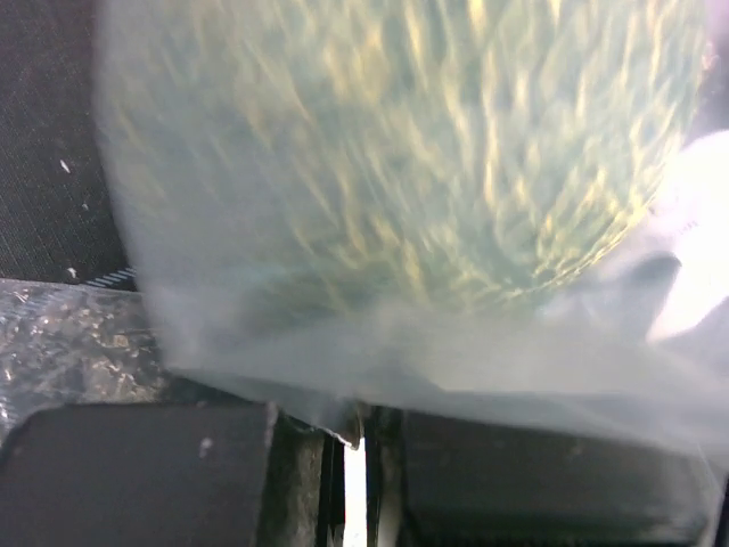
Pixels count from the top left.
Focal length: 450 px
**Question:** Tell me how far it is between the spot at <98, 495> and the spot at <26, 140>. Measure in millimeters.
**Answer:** It comes to 132 mm.

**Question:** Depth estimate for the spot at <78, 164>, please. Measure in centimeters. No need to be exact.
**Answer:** 13 cm from the camera.

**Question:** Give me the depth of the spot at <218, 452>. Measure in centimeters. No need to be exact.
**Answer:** It's about 3 cm away.

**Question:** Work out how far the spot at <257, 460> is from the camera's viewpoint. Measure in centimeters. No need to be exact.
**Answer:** Somewhere near 3 cm.

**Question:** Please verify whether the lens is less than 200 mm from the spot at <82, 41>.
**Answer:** yes

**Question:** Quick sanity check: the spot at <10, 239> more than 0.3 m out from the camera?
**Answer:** no

